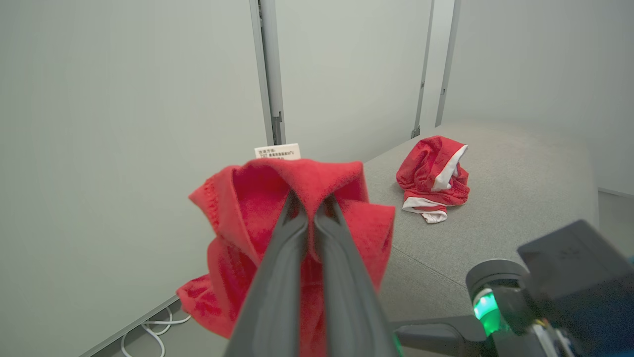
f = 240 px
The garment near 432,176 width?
0.143 meters
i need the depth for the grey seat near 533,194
0.511 meters
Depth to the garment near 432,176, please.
0.444 meters
